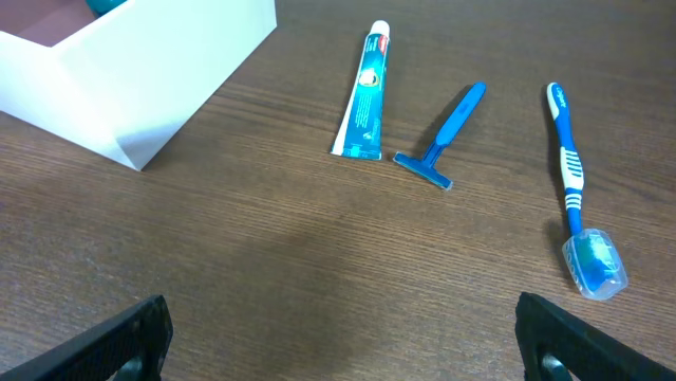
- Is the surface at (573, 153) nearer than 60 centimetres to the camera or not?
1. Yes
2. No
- 1. Yes
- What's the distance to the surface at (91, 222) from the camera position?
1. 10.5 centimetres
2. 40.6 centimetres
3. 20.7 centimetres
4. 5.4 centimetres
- 3. 20.7 centimetres
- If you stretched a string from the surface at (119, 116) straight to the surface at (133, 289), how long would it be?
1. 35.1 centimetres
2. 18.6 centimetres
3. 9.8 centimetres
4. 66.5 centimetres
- 3. 9.8 centimetres
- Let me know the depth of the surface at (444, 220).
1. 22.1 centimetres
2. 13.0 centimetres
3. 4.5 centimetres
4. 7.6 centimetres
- 1. 22.1 centimetres
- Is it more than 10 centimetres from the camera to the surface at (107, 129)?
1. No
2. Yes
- 2. Yes
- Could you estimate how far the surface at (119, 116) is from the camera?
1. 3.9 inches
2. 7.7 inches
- 2. 7.7 inches
